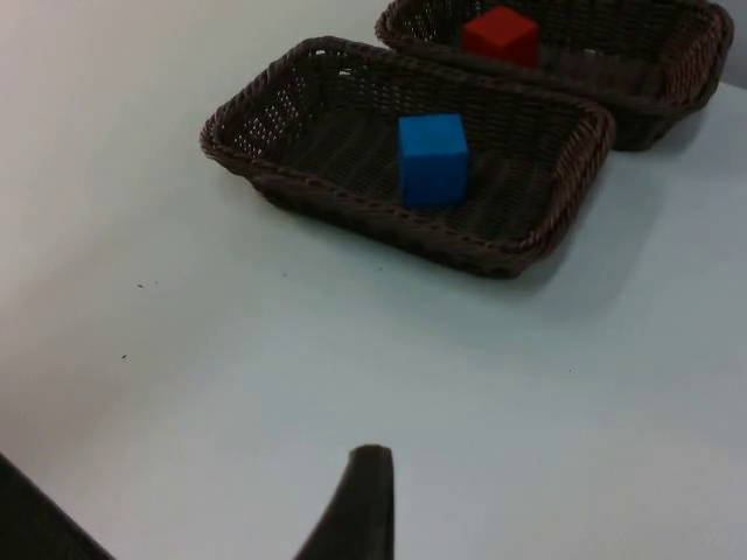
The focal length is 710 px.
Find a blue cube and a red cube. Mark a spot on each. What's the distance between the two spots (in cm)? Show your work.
Blue cube: at (434, 152), depth ≈ 53.2 cm
Red cube: at (502, 35), depth ≈ 63.0 cm
Difference in the image plane ≈ 14.0 cm
Depth difference = 63.0 - 53.2 = 9.8 cm
Distance = sqrt(difference in the image plane^2 + depth difference^2) = sqrt(14.0^2 + 9.8^2) = 17.1 cm
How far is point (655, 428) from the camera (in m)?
0.444
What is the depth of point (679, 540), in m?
0.396
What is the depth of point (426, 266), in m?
0.542
